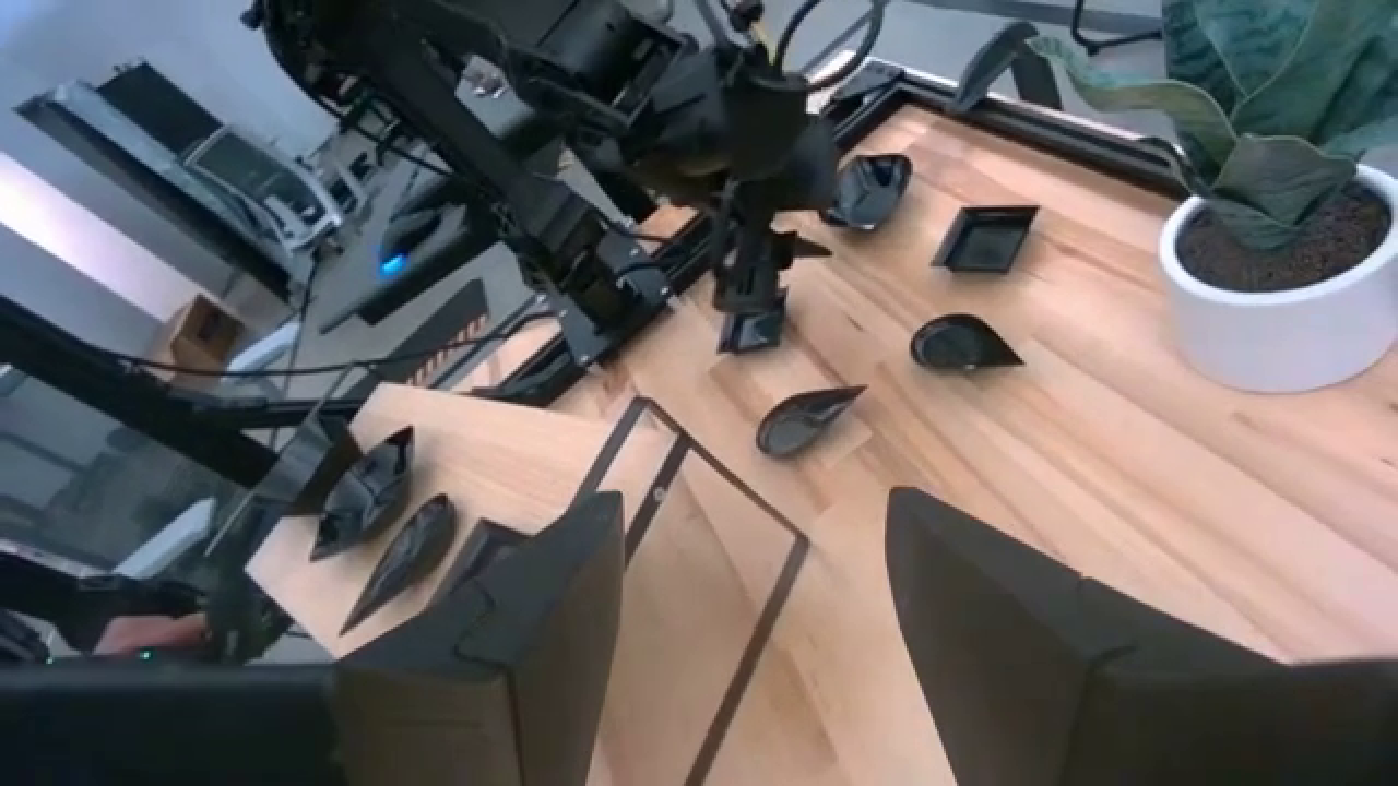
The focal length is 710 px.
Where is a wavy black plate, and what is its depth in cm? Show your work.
Location: (365, 501)
Edges: (311, 554), (411, 454)
Size in the image = √((411 - 311)² + (554 - 454)²) = 141 px
Real size ≈ 9.8 cm
Distance = focal length · real size / size in the image = 710 · 9.8 / 141 = 49.3 cm
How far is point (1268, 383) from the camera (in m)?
0.36
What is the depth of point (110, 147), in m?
3.96
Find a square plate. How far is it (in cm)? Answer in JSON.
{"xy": [988, 232], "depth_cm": 53.5}
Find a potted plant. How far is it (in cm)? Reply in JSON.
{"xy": [1274, 97], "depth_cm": 27.5}
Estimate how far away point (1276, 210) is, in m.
0.31
